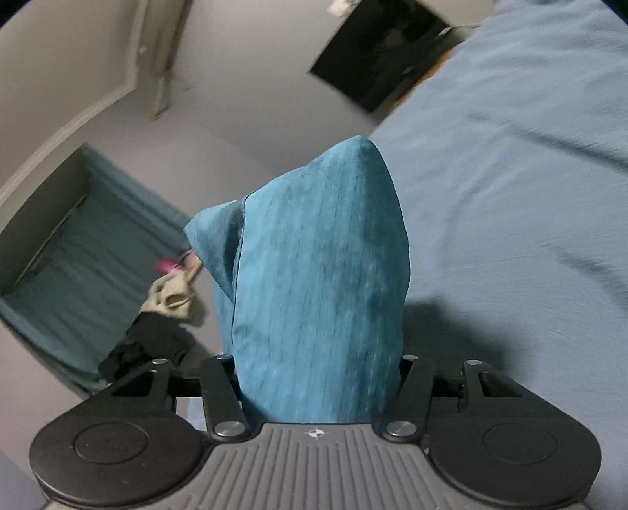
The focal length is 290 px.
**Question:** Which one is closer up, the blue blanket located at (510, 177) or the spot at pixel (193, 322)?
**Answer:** the blue blanket located at (510, 177)

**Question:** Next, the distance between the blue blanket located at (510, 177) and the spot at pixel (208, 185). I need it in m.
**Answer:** roughly 2.348 m

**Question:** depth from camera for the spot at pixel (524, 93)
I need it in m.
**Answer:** roughly 0.170 m

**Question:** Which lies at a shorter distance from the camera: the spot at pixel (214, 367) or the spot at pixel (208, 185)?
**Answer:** the spot at pixel (214, 367)

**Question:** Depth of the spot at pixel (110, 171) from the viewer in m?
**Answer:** roughly 1.805 m

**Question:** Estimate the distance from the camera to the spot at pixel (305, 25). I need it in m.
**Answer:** roughly 1.395 m

